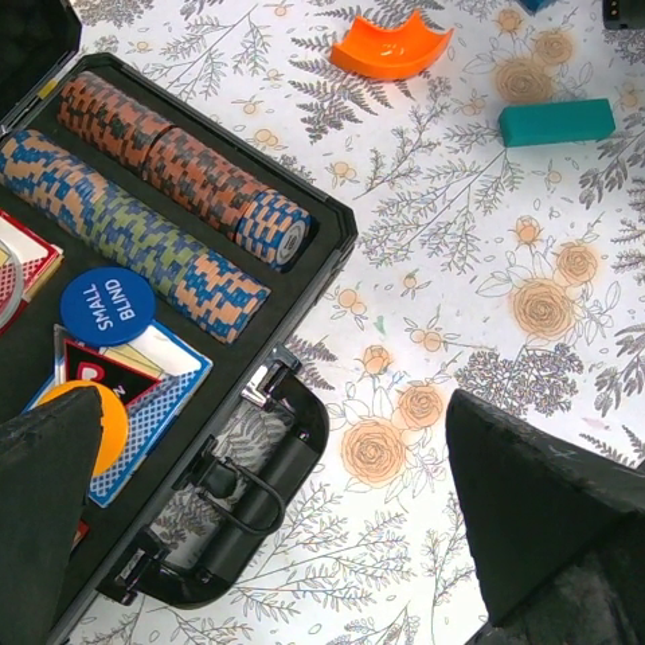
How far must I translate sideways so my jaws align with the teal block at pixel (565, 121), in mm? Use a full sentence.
The left/right gap between the gripper fingers and the teal block at pixel (565, 121) measures 202 mm to the right.
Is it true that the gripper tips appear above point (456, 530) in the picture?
Yes.
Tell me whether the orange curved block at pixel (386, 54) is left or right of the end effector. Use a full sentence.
To bring the tool in line with the orange curved block at pixel (386, 54), nudge it right.
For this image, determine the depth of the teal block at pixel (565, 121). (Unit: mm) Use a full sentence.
From the lens, the teal block at pixel (565, 121) is about 399 mm away.
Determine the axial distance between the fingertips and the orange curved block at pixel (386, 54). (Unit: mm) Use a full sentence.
The remaining forward travel before the fingers are even with the orange curved block at pixel (386, 54) is 333 mm.
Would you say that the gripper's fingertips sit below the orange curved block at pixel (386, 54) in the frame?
Yes.
